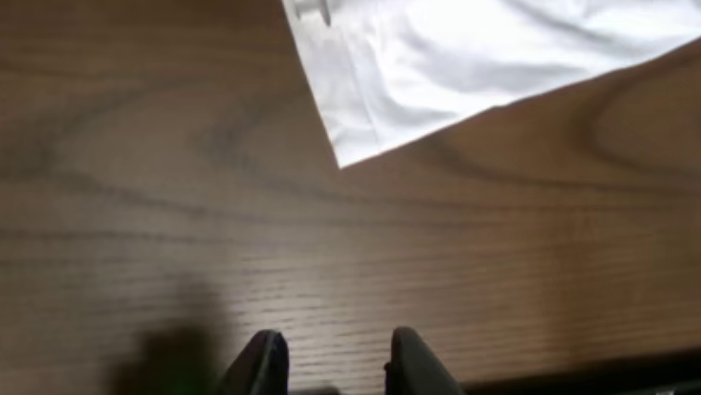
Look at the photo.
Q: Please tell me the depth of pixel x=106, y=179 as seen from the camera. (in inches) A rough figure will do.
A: 11 in
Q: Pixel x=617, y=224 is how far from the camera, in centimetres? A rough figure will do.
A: 36 cm
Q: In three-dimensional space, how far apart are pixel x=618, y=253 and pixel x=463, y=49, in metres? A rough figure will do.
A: 0.17 m
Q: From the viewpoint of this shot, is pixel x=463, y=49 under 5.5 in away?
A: no
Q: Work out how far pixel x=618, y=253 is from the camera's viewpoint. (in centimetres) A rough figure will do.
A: 36 cm
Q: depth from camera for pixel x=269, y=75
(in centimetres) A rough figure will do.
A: 28 cm
